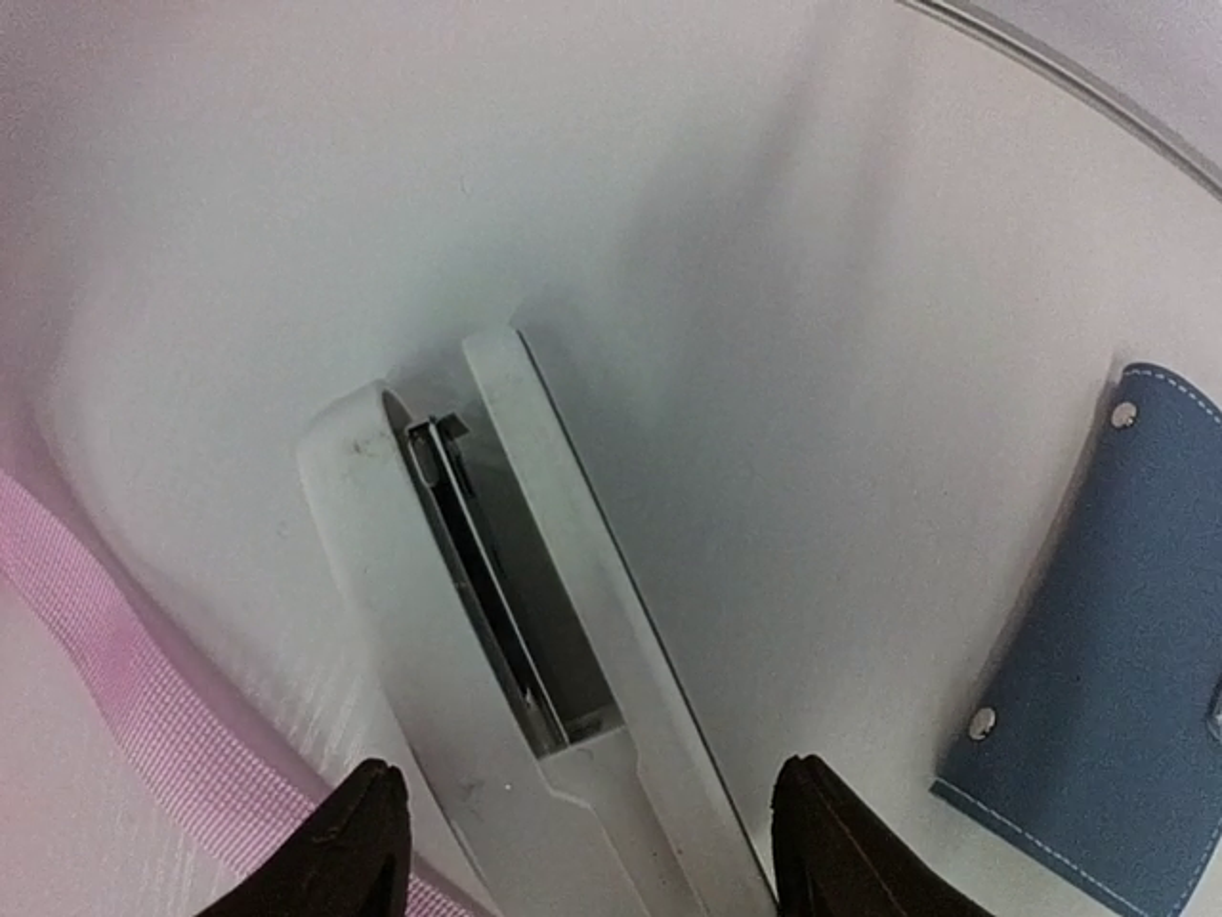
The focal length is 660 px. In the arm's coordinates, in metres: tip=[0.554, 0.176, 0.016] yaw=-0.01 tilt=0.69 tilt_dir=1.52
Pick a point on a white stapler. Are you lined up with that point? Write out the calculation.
White stapler: at (524, 650)
Going straight down, the gripper lands at: (607, 766)
Offset right in the image ≈ -0.013 m
Offset up in the image ≈ 0.022 m
Image right, in the arm's axes = (cos(yaw), sin(yaw)) = (cos(-0.01), sin(-0.01)) = (1.000, -0.010)
Image up, in the arm's axes = (-sin(yaw), cos(yaw)) = (0.010, 1.000)
Move = offset right × image right + offset up × image up = -0.013 × (1.000, -0.010) + 0.022 × (0.010, 1.000) = (-0.013, 0.022) m
Target = tip + move = (0.554, 0.176) + (-0.013, 0.022) = (0.541, 0.198) m
Length of the move = √((-0.013)² + 0.022²) = 0.026 m
Lined up (within 0.02 m)? 0.026 ≥ 0.02, so no
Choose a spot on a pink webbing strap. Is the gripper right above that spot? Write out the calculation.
Pink webbing strap: at (134, 650)
Going straight down, the gripper lands at: (607, 766)
Offset right in the image ≈ -0.099 m
Offset up in the image ≈ 0.016 m
Image right, in the arm's axes = (cos(yaw), sin(yaw)) = (cos(-0.01), sin(-0.01)) = (1.000, -0.010)
Image up, in the arm's axes = (-sin(yaw), cos(yaw)) = (0.010, 1.000)
Move = offset right × image right + offset up × image up = -0.099 × (1.000, -0.010) + 0.016 × (0.010, 1.000) = (-0.099, 0.017) m
Target = tip + move = (0.554, 0.176) + (-0.099, 0.017) = (0.455, 0.193) m
Length of the move = √((-0.099)² + 0.017²) = 0.100 m
Lined up (within 0.02 m)? 0.100 ≥ 0.02, so no
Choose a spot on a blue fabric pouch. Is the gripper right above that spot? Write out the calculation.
Blue fabric pouch: at (1117, 631)
Going straight down, the gripper lands at: (607, 766)
Offset right in the image ≈ 0.098 m
Offset up in the image ≈ 0.018 m
Image right, in the arm's axes = (cos(yaw), sin(yaw)) = (cos(-0.01), sin(-0.01)) = (1.000, -0.010)
Image up, in the arm's axes = (-sin(yaw), cos(yaw)) = (0.010, 1.000)
Move = offset right × image right + offset up × image up = 0.098 × (1.000, -0.010) + 0.018 × (0.010, 1.000) = (0.098, 0.017) m
Target = tip + move = (0.554, 0.176) + (0.098, 0.017) = (0.652, 0.193) m
Length of the move = √(0.098² + 0.017²) = 0.099 m
Lined up (within 0.02 m)? 0.099 ≥ 0.02, so no
